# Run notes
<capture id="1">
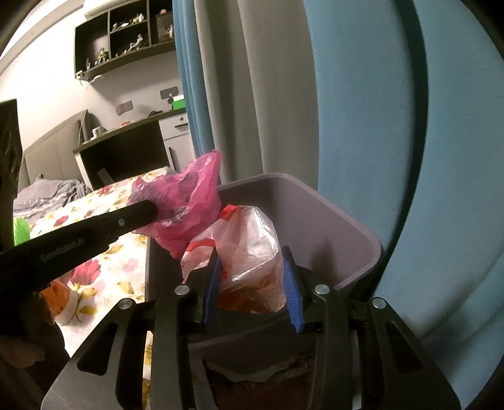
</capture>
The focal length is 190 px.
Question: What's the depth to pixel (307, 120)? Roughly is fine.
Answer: ~247 mm

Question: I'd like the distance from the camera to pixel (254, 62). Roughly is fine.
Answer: ~245 mm

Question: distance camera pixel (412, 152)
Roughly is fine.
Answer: ~118 mm

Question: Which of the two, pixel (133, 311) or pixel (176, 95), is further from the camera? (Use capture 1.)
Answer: pixel (176, 95)

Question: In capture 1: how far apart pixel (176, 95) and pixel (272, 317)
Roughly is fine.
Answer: ~1924 mm

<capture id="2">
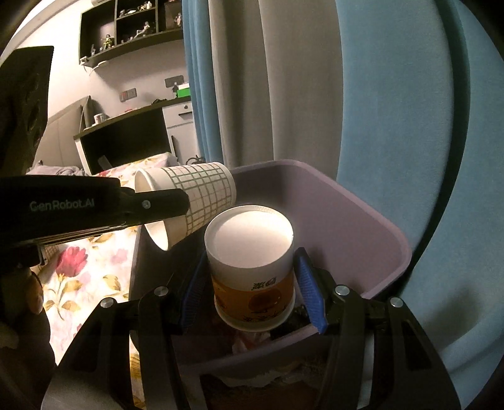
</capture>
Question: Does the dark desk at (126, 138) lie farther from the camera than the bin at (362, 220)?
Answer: yes

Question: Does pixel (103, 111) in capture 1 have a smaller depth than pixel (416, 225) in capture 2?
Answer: no

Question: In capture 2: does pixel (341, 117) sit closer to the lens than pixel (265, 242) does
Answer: no

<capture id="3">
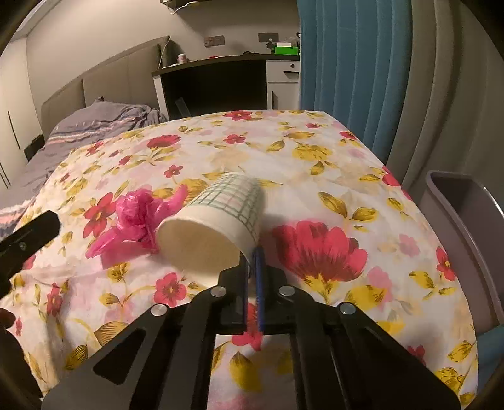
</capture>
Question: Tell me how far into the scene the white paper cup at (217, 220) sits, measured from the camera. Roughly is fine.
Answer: ~103 mm

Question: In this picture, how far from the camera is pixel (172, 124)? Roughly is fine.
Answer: ~420 mm

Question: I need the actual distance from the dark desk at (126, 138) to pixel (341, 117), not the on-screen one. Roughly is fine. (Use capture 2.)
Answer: ~1568 mm

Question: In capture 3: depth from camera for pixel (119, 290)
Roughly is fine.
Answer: ~132 mm

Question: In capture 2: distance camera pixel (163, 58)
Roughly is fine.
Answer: ~1246 mm

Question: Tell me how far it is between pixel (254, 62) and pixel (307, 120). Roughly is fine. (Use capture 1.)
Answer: ~129 mm

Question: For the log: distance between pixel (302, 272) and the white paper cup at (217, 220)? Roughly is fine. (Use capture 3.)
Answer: ~83 mm

